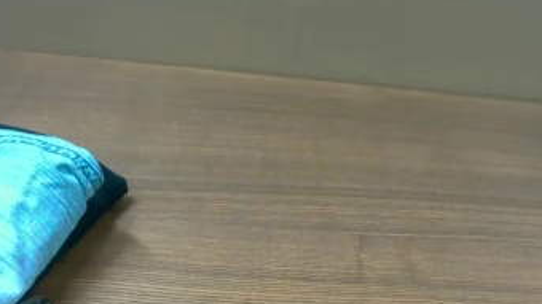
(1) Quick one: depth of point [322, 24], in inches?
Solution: about 22.7 inches
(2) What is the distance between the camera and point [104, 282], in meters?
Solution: about 0.326 meters
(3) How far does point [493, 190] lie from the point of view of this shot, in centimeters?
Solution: about 44.5 centimeters
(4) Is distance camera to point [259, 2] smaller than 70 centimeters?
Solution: yes
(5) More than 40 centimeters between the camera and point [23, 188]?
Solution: no
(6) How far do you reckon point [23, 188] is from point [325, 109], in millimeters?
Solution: about 327 millimeters
